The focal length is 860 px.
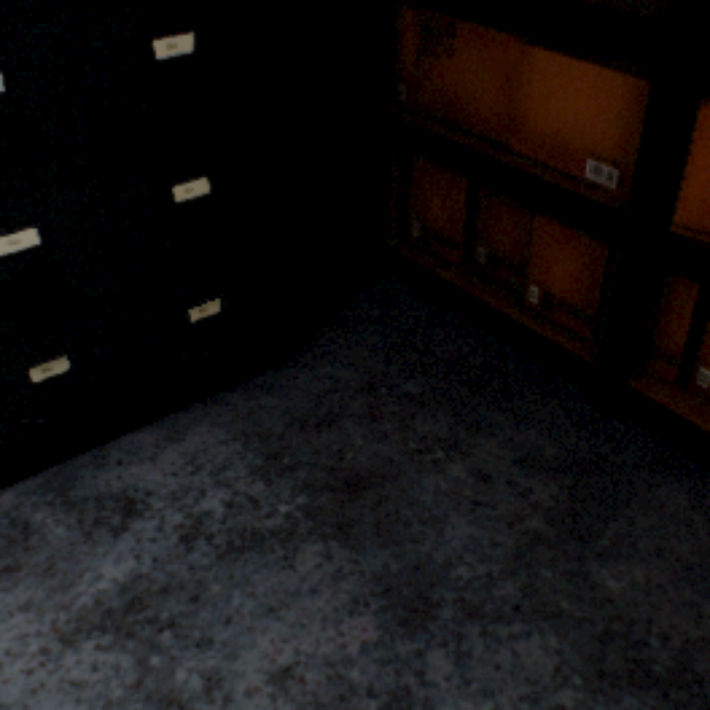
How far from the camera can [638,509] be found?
192 cm

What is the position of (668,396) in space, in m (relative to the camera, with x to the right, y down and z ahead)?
(0.75, 0.10, 2.06)

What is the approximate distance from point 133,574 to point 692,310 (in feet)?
4.48

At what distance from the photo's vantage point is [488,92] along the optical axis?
2196 mm

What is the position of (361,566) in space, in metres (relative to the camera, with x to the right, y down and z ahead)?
(0.01, 0.44, 1.79)

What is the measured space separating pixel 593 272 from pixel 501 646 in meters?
0.98

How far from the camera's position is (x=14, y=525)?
189 cm

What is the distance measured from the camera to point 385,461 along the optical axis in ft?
6.74

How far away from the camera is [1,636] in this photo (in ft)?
5.43

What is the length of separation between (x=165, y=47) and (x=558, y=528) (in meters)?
1.30

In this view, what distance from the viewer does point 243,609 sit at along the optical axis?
1.70 meters

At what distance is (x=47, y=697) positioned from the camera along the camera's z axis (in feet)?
5.08

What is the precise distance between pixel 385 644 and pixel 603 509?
0.61 meters

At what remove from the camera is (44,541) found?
6.06ft

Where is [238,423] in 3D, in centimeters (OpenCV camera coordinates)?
(-29, 17, 217)

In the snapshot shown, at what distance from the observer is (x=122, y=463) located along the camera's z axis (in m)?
2.05

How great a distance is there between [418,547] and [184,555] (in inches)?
19.5

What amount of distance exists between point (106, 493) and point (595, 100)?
1425mm
